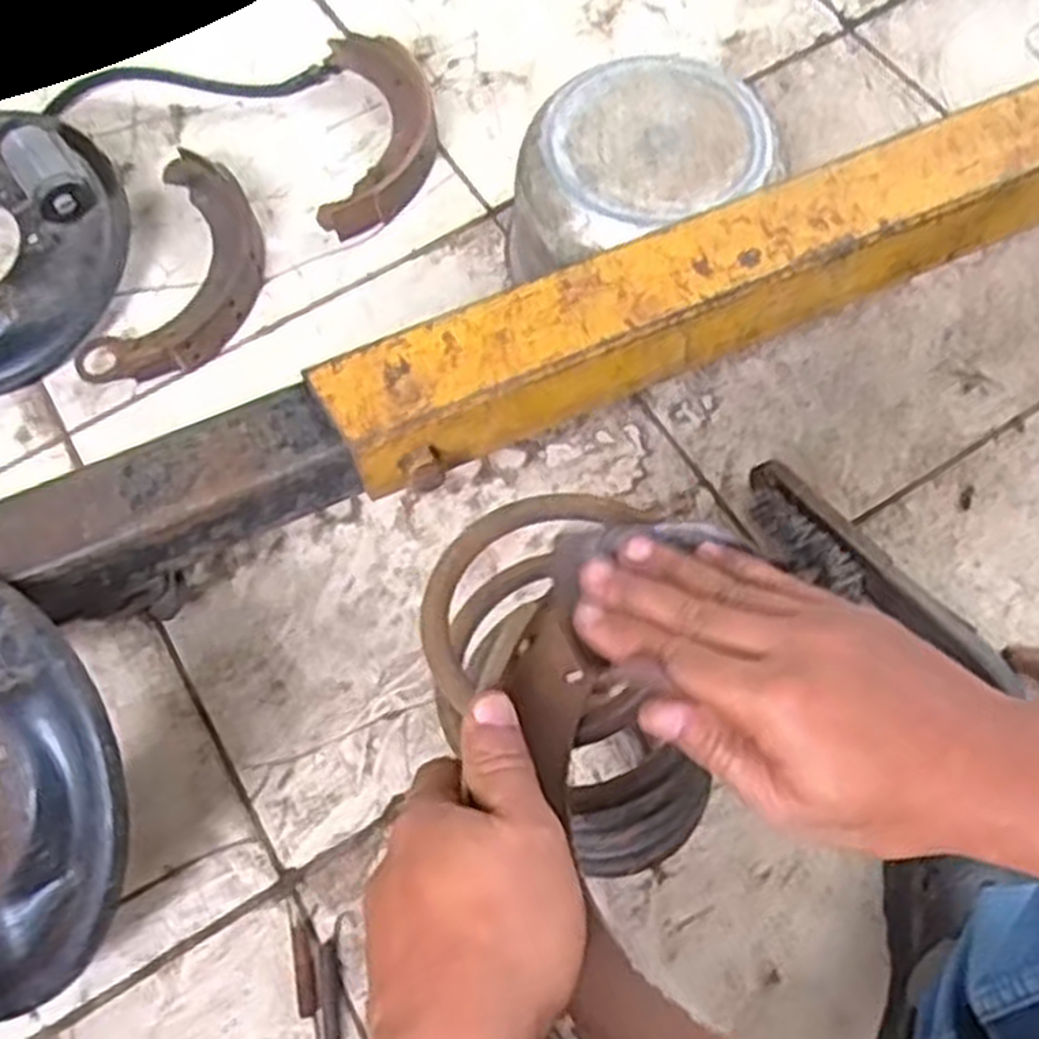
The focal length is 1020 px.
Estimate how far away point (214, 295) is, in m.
0.856
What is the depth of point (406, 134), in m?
0.914
